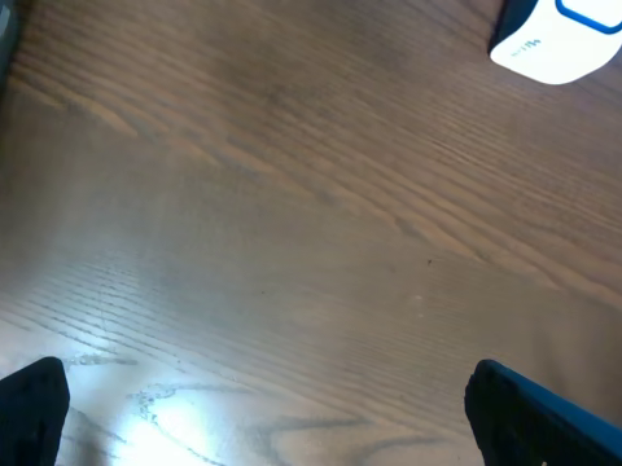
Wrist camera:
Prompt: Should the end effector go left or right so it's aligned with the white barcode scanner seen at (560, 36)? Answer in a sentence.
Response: To line up with the white barcode scanner seen at (560, 36), the gripper must shift right.

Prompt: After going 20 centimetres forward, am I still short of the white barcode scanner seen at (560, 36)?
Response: Yes.

